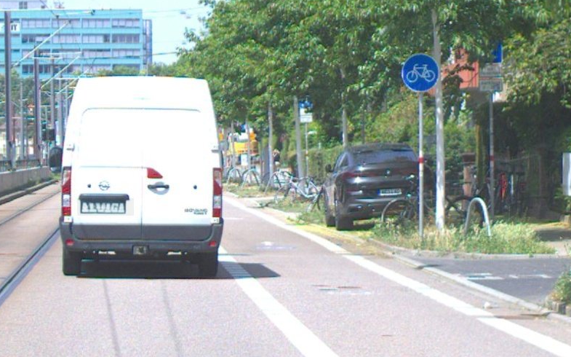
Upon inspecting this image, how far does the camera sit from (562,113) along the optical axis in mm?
50743

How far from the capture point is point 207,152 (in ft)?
99.2

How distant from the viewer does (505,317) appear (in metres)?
24.0

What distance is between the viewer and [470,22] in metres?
39.3

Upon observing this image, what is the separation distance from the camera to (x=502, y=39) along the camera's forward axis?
42.8 metres

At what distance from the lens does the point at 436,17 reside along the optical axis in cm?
4840

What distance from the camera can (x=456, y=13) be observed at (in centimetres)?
4066

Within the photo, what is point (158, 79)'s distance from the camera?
99.1ft

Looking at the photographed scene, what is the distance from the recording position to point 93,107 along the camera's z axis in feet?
98.7
